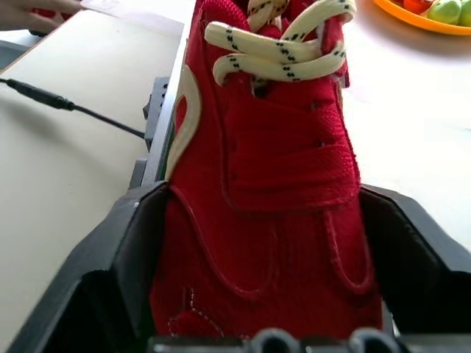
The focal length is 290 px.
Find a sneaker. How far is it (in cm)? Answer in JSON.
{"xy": [266, 246], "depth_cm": 7.5}
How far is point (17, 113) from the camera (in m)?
0.209
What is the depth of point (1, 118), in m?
0.206
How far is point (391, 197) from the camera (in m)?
0.078
